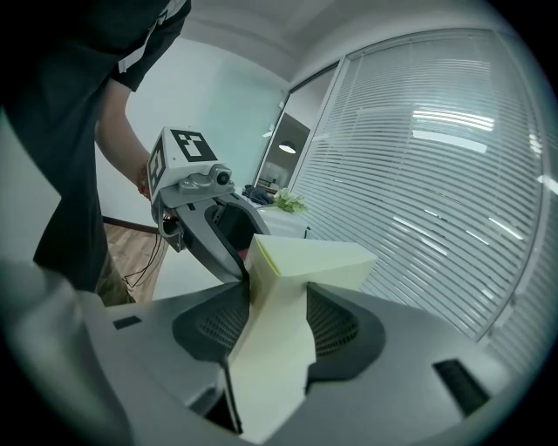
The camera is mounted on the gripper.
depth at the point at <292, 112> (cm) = 156.3
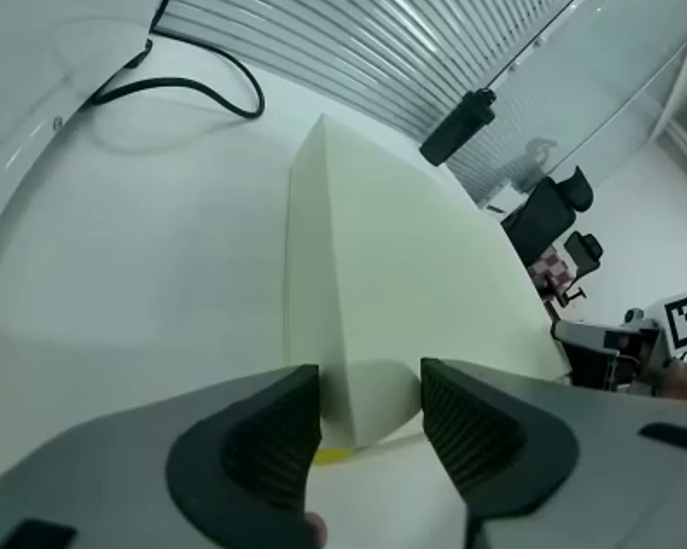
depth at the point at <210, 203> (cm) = 16.9
